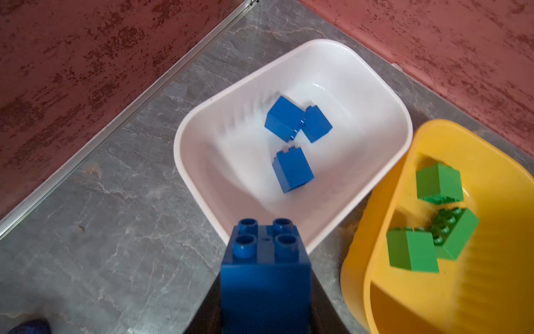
Q1. Which way would a fan aimed from the green brick located at <410, 245> at the blue brick located at <290, 164> push the air, right or left as seen by the camera?
A1. left

Q2. With a gradient filter shading the lower part of the frame, which of the green brick located at <410, 245> or the blue brick located at <290, 164> receives heavier shading?
A2. the green brick

Q3. Which way does the green brick located at <410, 245> slide in the picture if it's pulled toward the blue brick located at <290, 164>, right or left?
A3. left

Q4. In a NumPy image array indexed as img[row, col] with row 0 at the top, is the row index of the blue brick located at <290, 164> larger than that of the green brick located at <410, 245>?
A4. no

